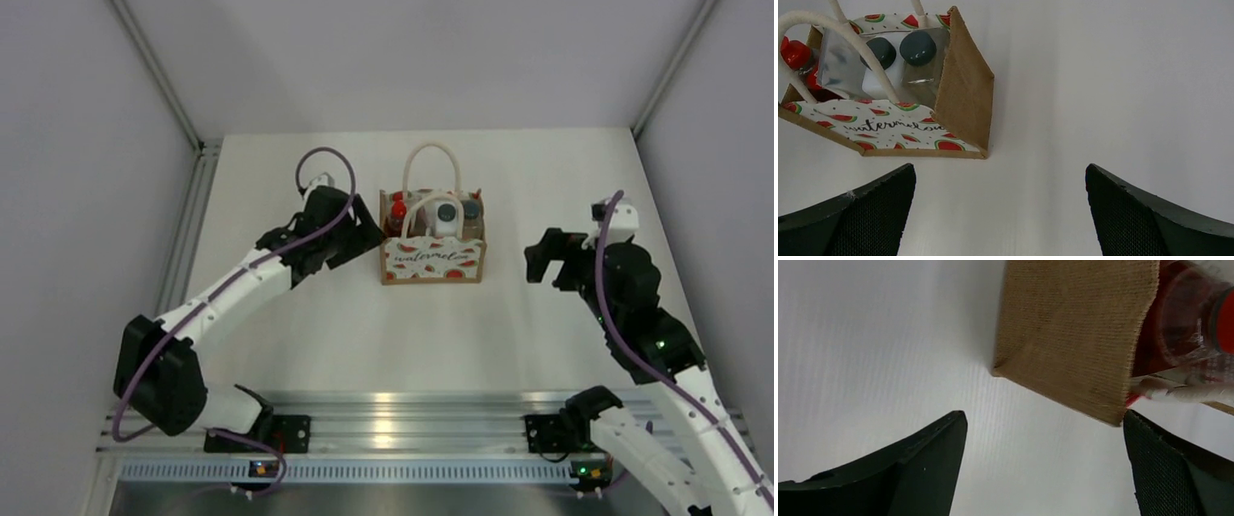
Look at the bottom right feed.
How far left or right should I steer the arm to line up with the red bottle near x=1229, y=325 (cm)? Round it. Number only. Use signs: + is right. 8
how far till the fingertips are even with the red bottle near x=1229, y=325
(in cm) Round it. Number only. 3
